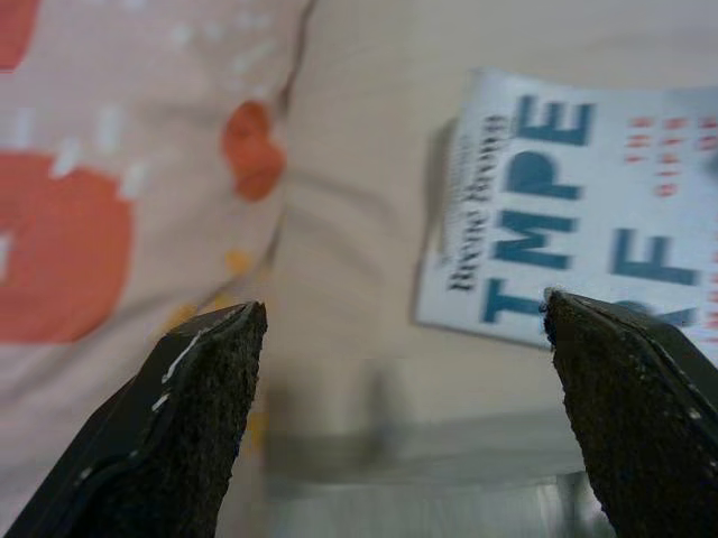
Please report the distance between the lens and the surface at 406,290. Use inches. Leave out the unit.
10

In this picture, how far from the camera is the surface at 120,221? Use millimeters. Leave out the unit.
162

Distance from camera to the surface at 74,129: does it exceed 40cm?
no

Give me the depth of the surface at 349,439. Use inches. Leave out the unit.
10

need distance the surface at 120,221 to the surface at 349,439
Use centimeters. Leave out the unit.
16

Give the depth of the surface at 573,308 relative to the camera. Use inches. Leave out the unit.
4

